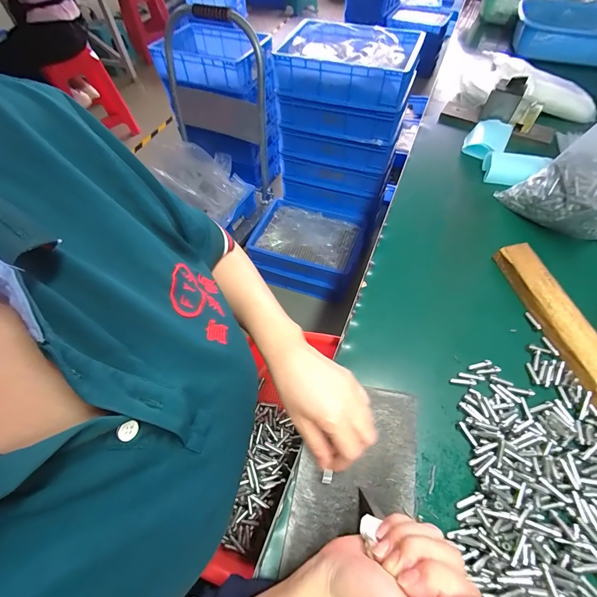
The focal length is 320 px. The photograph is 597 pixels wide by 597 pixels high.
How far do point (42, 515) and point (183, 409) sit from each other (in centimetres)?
7.4

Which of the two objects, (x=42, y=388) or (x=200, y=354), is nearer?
(x=42, y=388)

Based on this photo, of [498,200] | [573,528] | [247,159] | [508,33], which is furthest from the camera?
[247,159]

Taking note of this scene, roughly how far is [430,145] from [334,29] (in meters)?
0.738

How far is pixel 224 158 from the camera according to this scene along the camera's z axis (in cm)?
119.7

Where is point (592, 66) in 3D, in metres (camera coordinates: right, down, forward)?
(0.708, -0.560, 0.763)

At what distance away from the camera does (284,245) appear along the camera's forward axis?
1220 millimetres

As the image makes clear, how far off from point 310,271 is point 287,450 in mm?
834

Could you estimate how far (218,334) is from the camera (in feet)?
0.788

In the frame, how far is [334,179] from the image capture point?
46.53 inches

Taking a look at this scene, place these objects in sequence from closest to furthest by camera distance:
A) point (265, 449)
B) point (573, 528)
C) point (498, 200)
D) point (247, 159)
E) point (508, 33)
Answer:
point (573, 528)
point (265, 449)
point (498, 200)
point (508, 33)
point (247, 159)

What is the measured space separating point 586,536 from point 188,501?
0.340m

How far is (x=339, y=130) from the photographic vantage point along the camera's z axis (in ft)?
3.346

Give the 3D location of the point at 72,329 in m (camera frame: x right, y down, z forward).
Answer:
(-0.118, 0.016, 0.164)

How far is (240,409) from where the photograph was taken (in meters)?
0.238

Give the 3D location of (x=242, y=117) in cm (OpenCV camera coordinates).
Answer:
(-21.1, -68.3, 119.5)

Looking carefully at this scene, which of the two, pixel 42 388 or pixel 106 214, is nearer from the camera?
pixel 42 388

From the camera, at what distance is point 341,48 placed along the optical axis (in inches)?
39.46

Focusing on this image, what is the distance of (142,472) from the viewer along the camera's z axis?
0.579ft

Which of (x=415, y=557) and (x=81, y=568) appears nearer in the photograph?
(x=81, y=568)

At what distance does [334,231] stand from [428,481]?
102.4 centimetres

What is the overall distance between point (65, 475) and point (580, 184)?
2.004 feet

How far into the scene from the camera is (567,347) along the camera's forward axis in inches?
14.41
